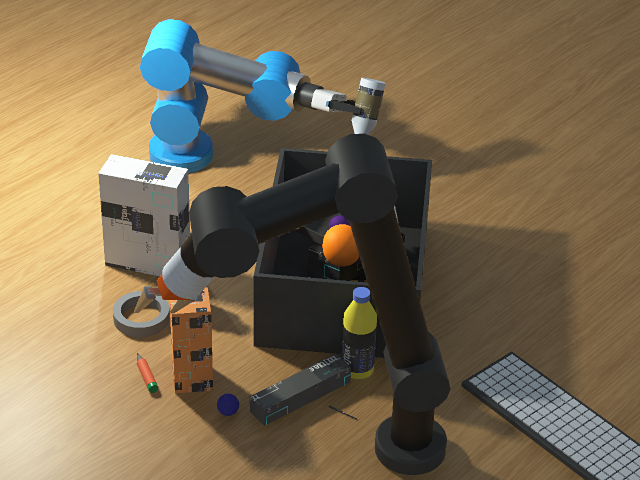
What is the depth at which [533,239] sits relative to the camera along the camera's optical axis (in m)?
3.39

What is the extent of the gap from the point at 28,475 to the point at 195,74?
0.97 metres

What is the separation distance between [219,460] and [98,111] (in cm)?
110.2

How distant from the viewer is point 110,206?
3.19m

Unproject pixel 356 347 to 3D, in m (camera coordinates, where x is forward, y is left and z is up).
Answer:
(3.008, -0.065, -0.192)

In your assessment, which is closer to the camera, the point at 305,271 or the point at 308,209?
the point at 308,209

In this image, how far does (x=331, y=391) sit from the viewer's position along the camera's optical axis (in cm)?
302.6

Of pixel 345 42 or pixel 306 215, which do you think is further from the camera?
pixel 345 42

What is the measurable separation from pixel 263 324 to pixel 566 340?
571mm

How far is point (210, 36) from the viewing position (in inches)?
156.15

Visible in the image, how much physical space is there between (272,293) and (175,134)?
58.8 centimetres

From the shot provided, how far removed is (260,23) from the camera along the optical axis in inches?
158.17

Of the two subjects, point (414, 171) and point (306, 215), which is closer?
point (306, 215)

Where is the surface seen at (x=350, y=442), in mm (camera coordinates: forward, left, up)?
(2929, -53, -353)

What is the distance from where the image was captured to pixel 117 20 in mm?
4013

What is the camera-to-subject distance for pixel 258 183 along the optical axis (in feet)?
11.53

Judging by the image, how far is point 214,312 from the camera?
3.19m
